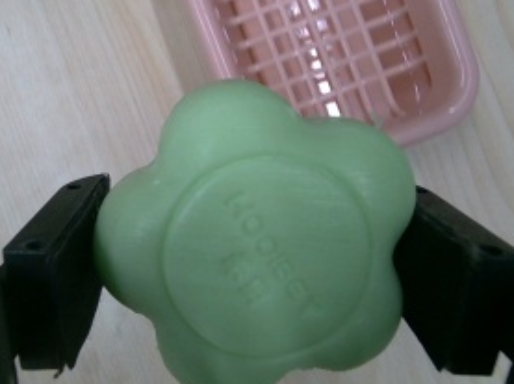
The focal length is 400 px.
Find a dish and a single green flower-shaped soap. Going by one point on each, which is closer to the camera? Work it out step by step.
Dish: pixel (327, 32), depth ≈ 15.5 cm
Single green flower-shaped soap: pixel (253, 243), depth ≈ 7.0 cm
Depths: 7.0 < 15.5
Closer to the camera: single green flower-shaped soap
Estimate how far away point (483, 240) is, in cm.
6.8
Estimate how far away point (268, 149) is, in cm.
6.9
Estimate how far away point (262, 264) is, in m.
0.070
